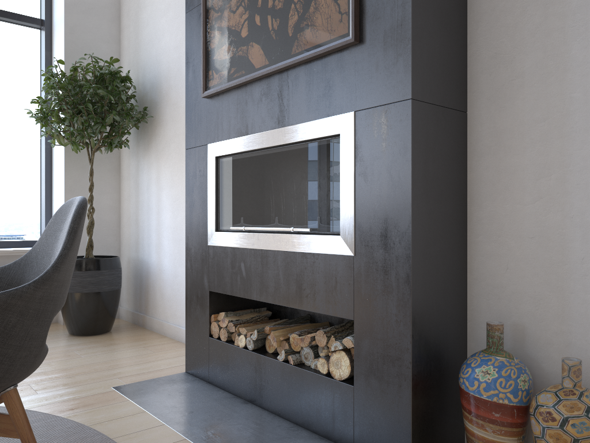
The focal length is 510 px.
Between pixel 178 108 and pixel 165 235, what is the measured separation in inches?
35.2

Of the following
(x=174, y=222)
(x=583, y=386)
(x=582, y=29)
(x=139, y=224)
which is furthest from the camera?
(x=139, y=224)

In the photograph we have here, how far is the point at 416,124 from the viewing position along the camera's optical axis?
5.36 feet

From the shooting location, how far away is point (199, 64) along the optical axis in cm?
265

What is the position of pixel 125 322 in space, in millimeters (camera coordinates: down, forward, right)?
(813, 4110, -1365)

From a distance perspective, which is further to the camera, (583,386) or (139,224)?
(139,224)

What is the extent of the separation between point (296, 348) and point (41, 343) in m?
1.04

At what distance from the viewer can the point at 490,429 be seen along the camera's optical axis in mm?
1524

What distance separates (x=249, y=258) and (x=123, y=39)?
9.40 feet

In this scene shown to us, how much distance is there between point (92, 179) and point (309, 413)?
101 inches

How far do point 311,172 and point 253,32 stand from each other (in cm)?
73

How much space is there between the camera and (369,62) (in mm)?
1753

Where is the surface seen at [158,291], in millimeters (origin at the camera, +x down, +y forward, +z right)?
(510, 3750, -1000)

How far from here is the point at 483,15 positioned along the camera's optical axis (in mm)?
1774

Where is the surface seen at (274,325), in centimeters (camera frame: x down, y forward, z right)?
(47, 233, -9)

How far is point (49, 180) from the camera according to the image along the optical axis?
4271mm

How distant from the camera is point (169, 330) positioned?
3581 millimetres

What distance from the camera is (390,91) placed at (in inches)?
66.2

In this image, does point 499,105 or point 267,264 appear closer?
point 499,105

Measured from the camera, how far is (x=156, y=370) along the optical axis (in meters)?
2.79

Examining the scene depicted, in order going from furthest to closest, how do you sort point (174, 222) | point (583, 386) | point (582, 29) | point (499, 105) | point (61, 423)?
point (174, 222), point (61, 423), point (499, 105), point (582, 29), point (583, 386)

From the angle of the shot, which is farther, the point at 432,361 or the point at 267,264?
the point at 267,264

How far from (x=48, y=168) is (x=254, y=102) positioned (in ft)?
9.00
